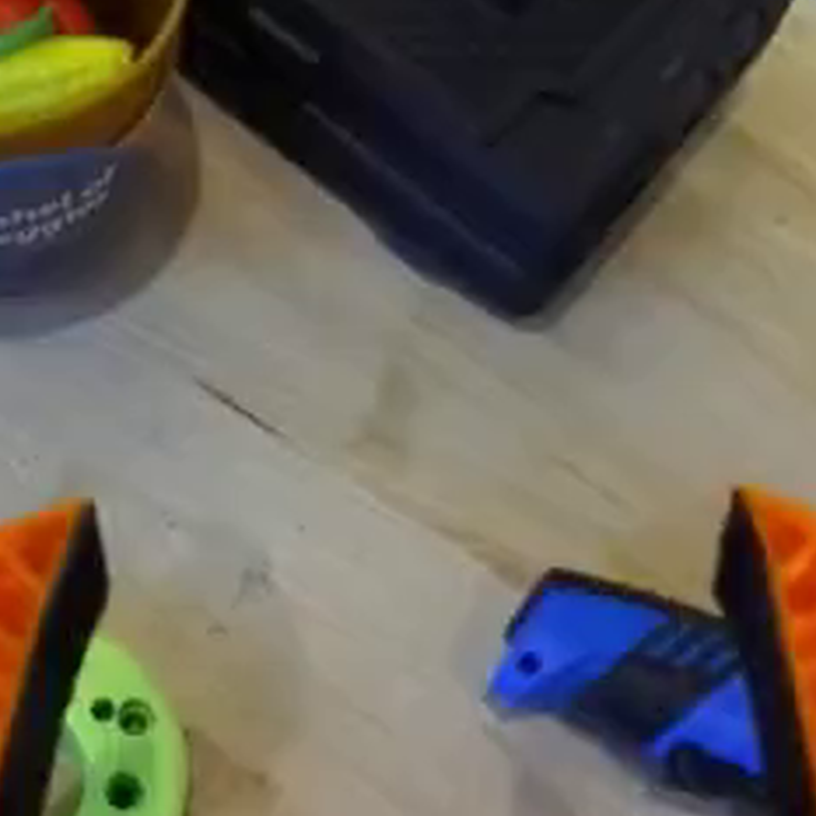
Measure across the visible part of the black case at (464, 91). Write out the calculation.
Actual size ≈ 17.4 cm
Edges: (208, 91), (723, 91)
Apparent size = 723 - 208 = 515 px
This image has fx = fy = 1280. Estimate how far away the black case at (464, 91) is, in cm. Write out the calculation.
Distance from the camera = focal length * actual size / apparent size = 1280 * 17.4 / 515 = 43.2 cm
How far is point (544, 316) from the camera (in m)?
0.443
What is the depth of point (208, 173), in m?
0.433
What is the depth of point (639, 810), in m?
0.379
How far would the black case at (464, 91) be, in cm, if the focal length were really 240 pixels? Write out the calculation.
Distance from the camera = focal length * actual size / apparent size = 240 * 17.4 / 515 = 8.1 cm
